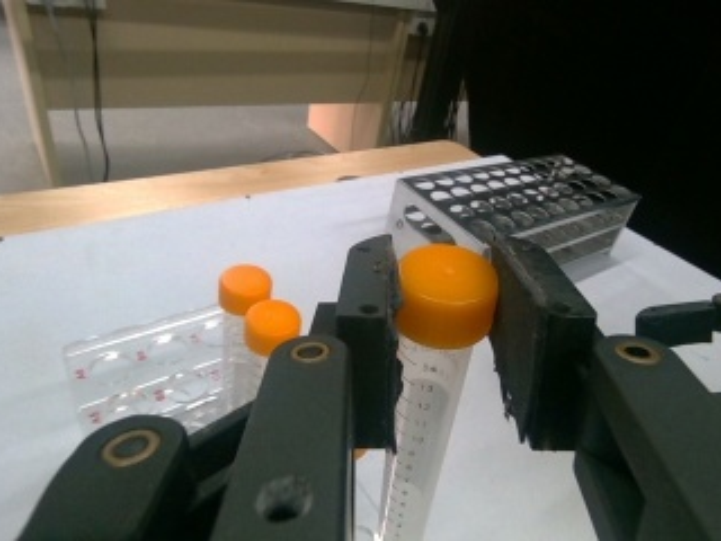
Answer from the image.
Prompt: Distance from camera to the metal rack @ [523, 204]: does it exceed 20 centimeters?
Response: yes

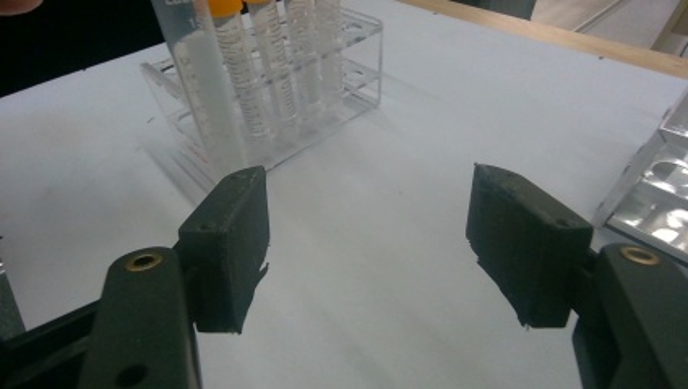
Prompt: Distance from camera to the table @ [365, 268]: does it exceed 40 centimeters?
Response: no

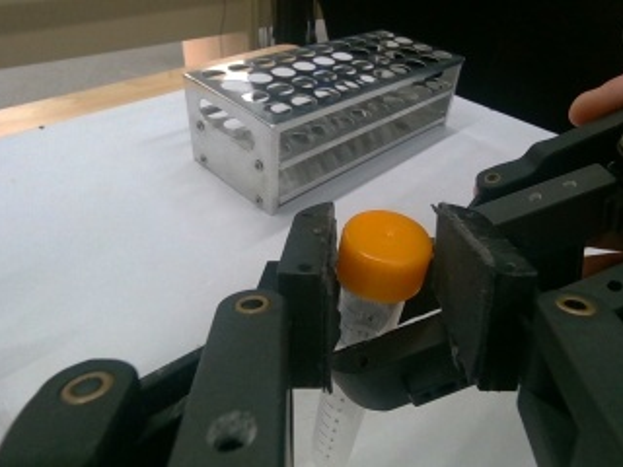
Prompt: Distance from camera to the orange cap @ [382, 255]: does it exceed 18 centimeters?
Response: no

